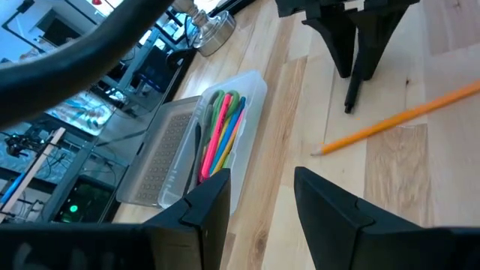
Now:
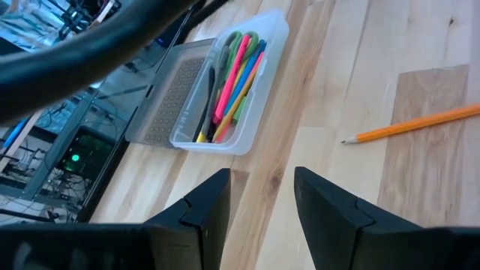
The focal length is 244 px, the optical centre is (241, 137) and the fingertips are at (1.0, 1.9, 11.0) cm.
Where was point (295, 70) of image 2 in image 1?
[274, 126]
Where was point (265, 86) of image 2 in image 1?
[247, 144]
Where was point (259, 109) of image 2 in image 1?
[241, 169]
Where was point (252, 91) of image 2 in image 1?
[233, 151]
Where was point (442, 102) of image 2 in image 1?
[409, 161]
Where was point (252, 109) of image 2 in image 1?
[234, 169]
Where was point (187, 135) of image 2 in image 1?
[176, 194]
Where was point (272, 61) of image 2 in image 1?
[252, 120]
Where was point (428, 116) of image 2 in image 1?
[397, 176]
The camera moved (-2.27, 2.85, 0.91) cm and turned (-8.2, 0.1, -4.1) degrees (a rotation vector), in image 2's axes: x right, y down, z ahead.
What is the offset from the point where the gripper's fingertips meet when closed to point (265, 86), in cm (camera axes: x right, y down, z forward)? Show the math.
Match in image 1: (247, 144)
Lens distortion: small
With the camera's turn undone = (247, 144) rotated by (8.2, -0.1, 4.1) degrees = (247, 109)
Disparity in y = 109 - 86 = 23 px
Pixels from centre = 109 - 137 = -28 px
Depth = (focal length * move down - pixels from centre * move ahead) / disparity = (244 * 2.85 - (-28) * 0.91) / 23 = (695.4 - (-25.48)) / 23 = 720.88 / 23 = 31.3 cm
Right of the camera = (x - centre x) * depth / focal length = (265 - 241) * 31.3 / 244 = 3.1 cm
Down from the camera = (y - centre y) * depth / focal length = (86 - 137) * 31.3 / 244 = -6.5 cm
From the fingertips = (right, down, depth) - fingertips = (3.1, -6.5, 31.3) - (1.0, 1.9, 11.0) = (2.1, -8.4, 20.3) cm
If I closed now, would that point be between the fingertips? no
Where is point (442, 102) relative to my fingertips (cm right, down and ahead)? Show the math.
Match in image 1: (409, 161)
Lens distortion: small
With the camera's turn undone = (409, 161) rotated by (8.2, -0.1, 4.1) degrees = (406, 138)
Disparity in x = 406 - 442 = -36 px
Pixels from centre = 406 - 241 = 165 px
Depth = (focal length * move right - pixels from centre * move ahead) / disparity = (244 * (-2.27) - 165 * 0.91) / (-36) = (-553.88 - 150.15) / (-36) = -704.03 / (-36) = 19.6 cm
Right of the camera: about 16.4 cm
Down from the camera: about -2.9 cm
From the fingertips = (right, down, depth) - fingertips = (16.4, -2.9, 19.6) - (1.0, 1.9, 11.0) = (15.4, -4.8, 8.6) cm
If I closed now, would that point be between the fingertips? no
